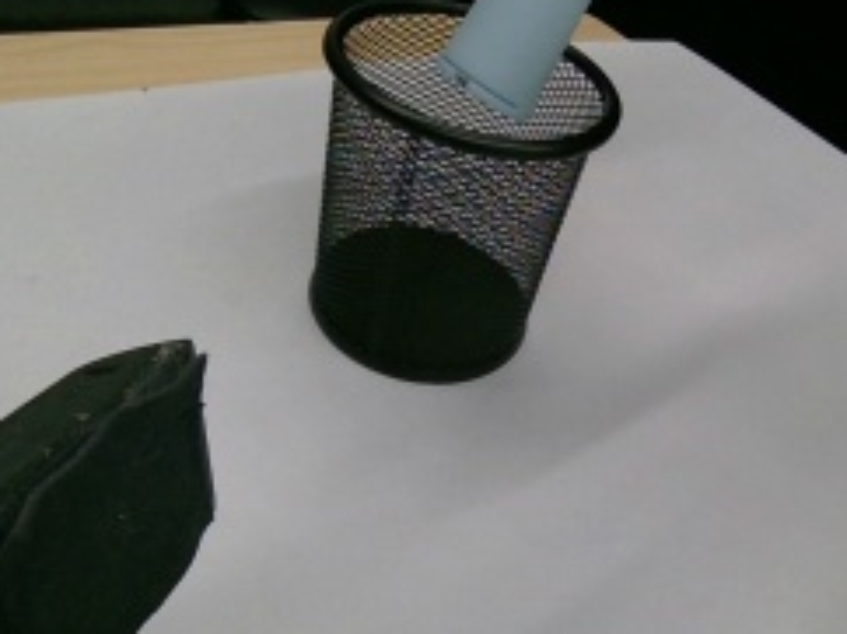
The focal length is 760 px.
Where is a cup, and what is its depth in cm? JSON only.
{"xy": [449, 176], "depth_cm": 21.0}
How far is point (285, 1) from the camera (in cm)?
92.8
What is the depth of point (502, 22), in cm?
20.1
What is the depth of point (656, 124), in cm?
46.6
